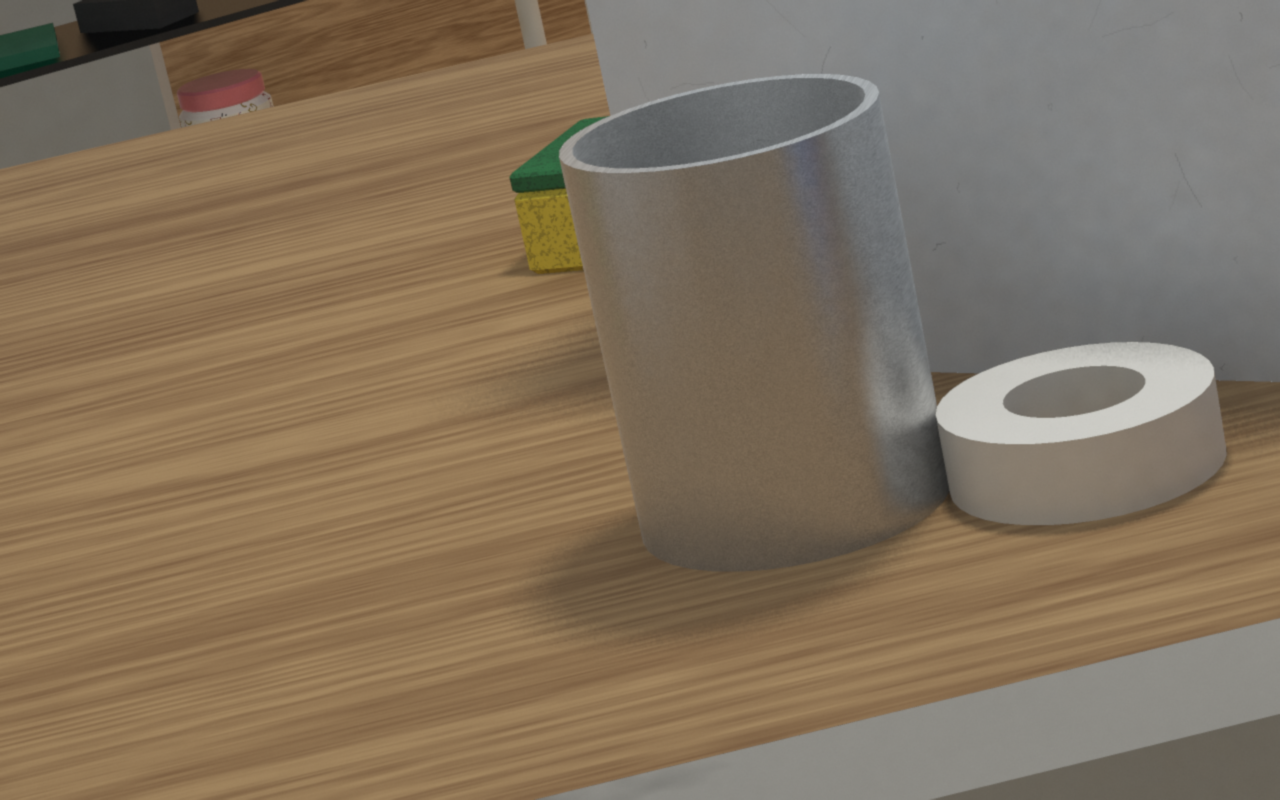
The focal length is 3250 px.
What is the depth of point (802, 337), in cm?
69.6
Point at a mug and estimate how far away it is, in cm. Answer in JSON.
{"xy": [758, 321], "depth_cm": 69.3}
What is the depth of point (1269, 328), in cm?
75.5
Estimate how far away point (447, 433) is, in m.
0.849
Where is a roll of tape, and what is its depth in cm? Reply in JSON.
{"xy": [1082, 433], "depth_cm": 69.7}
